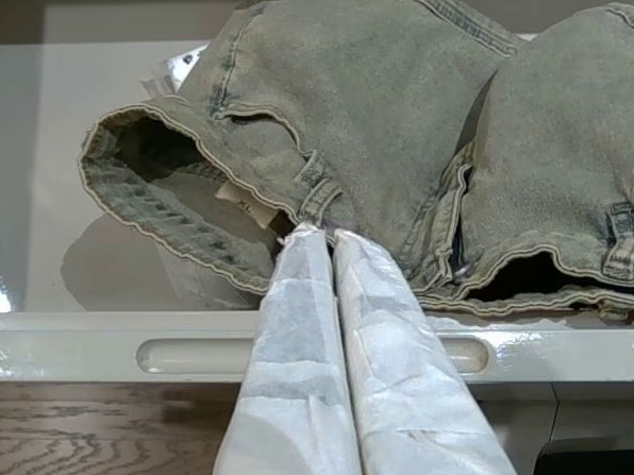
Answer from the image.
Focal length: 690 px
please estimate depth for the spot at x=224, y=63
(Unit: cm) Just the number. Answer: 43.9
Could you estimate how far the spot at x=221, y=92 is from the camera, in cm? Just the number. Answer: 43.3
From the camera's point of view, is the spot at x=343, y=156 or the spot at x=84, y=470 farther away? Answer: spot at x=84, y=470
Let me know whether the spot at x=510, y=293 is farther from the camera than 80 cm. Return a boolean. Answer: False
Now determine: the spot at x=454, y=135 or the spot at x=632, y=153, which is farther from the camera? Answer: spot at x=454, y=135
